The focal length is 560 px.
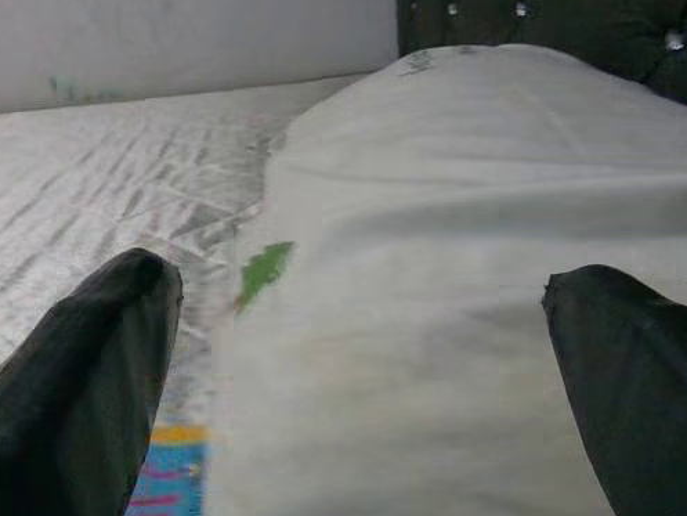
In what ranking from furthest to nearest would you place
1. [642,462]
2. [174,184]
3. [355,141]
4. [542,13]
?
[174,184] > [542,13] > [355,141] > [642,462]

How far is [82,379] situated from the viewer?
0.062 meters

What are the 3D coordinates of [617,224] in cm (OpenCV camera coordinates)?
(9.3, -1.1, 19.5)

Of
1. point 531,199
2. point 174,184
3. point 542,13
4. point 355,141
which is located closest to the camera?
point 531,199

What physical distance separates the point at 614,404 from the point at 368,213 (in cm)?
17.3

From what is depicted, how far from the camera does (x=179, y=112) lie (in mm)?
1204

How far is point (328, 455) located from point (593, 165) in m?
0.150

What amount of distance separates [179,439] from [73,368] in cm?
30.8

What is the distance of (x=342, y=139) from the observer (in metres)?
0.362

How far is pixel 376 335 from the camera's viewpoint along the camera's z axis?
0.204 metres

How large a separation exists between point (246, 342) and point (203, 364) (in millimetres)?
185

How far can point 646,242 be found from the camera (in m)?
0.191

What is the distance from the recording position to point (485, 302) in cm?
19.5

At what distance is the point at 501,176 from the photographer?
0.237m

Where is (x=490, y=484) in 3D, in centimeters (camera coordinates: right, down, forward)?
(4.4, 6.8, 17.2)

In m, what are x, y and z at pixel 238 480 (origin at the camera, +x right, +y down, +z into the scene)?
(-0.039, 0.082, 0.206)

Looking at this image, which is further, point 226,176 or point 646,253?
point 226,176

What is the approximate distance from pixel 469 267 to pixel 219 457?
122 mm

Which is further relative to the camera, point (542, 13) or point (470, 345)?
point (542, 13)

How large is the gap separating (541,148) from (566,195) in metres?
0.054

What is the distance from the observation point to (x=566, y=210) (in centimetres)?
20.4

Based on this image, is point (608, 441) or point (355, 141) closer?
point (608, 441)

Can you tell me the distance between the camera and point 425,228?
228 millimetres
